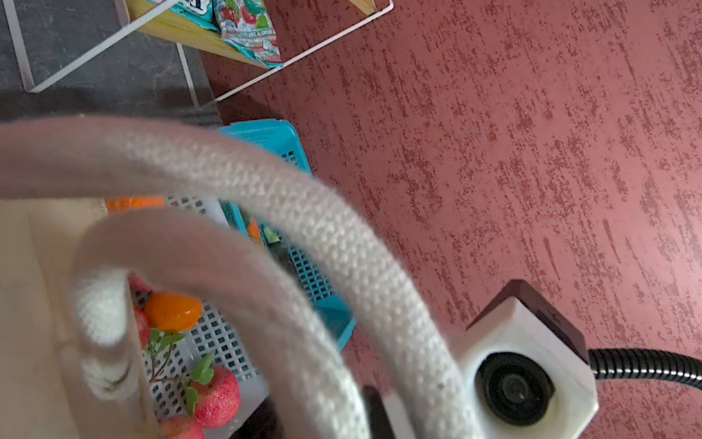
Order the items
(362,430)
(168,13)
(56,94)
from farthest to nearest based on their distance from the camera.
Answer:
(56,94), (168,13), (362,430)

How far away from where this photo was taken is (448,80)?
2.452ft

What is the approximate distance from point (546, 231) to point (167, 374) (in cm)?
57.1

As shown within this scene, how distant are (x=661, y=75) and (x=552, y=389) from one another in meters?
0.69

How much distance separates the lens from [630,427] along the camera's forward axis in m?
0.78

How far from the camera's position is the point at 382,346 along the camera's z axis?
0.09 meters

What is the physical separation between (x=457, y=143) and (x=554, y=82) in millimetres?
170

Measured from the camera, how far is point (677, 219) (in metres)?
0.69

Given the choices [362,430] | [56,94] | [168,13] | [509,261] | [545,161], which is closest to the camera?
[362,430]

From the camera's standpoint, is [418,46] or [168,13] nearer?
[168,13]

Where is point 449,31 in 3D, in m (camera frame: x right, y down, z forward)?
(0.159, -0.288, 0.732)

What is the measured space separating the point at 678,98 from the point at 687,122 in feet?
0.11

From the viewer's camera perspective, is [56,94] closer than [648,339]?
Yes

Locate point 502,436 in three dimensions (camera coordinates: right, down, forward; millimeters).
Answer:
(43, 57, 146)

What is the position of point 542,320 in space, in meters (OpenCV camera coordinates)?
(0.056, 0.026, 0.145)

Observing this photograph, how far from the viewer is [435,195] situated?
0.79 metres

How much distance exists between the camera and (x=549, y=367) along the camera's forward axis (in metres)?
0.14

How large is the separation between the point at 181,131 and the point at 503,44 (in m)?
0.73

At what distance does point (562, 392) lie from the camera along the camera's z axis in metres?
0.14

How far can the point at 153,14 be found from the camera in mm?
412

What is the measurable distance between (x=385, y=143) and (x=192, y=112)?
328mm

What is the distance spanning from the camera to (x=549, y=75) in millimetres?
702

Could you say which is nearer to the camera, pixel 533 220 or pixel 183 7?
pixel 183 7
